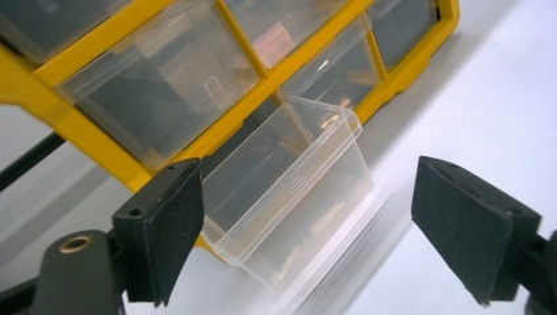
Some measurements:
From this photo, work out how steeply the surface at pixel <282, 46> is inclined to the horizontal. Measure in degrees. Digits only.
89
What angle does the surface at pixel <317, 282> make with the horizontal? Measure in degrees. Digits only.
0
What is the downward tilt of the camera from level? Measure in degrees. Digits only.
35
